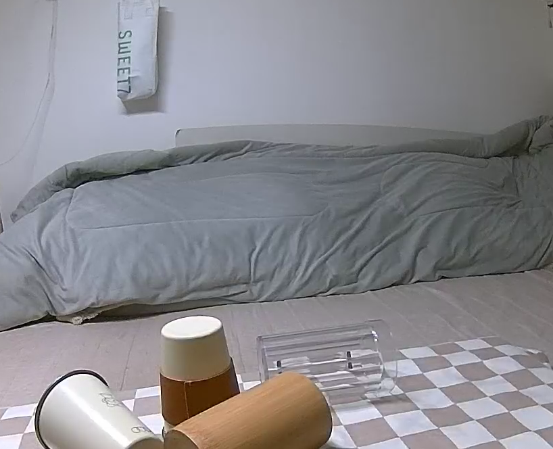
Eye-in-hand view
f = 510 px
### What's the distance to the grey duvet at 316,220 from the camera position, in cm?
The grey duvet at 316,220 sits about 120.5 centimetres away.

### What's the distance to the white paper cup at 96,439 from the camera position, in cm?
The white paper cup at 96,439 sits about 34.1 centimetres away.

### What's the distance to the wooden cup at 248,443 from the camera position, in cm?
The wooden cup at 248,443 sits about 32.5 centimetres away.

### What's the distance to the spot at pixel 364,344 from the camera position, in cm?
The spot at pixel 364,344 sits about 47.4 centimetres away.

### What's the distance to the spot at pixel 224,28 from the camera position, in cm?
The spot at pixel 224,28 sits about 144.0 centimetres away.

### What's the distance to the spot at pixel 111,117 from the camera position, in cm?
The spot at pixel 111,117 sits about 141.0 centimetres away.

